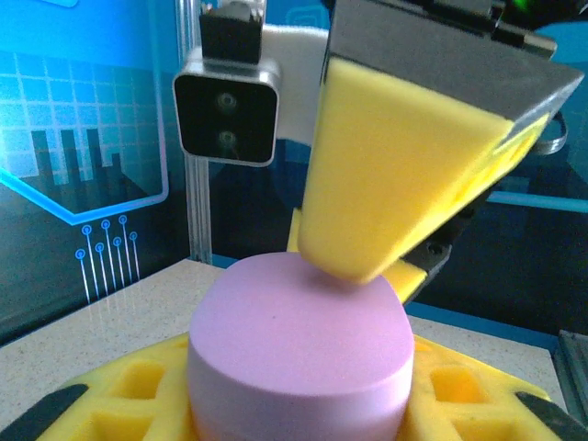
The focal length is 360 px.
For this photo, is the light purple charging case at pixel (299, 349) or the surface at (130, 104) closer to the camera? Answer in a sentence. Answer: The light purple charging case at pixel (299, 349) is the nearer one.
Find the depth of the surface at (293, 307). Answer in a sentence. Answer: That's 6.4 cm.
Distance of the surface at (149, 251) from camera < 50 cm? Write 1 for yes and 0 for no. Answer: 0
What's the depth of the surface at (107, 300) in this frame? Tell me briefly. Answer: 63.4 cm, roughly.
So how much further back is the surface at (567, 343) than the surface at (526, 135), then? Tell me briefly. Answer: Roughly 46.0 cm farther from the camera.
what depth is the surface at (122, 334) at
Answer in a sentence. Answer: It's roughly 53.7 cm from the lens.
Estimate how far the surface at (567, 343) lies from the light purple charging case at pixel (299, 349) in the physical scene. Tell me briefly. Answer: Looks like 65.7 cm.
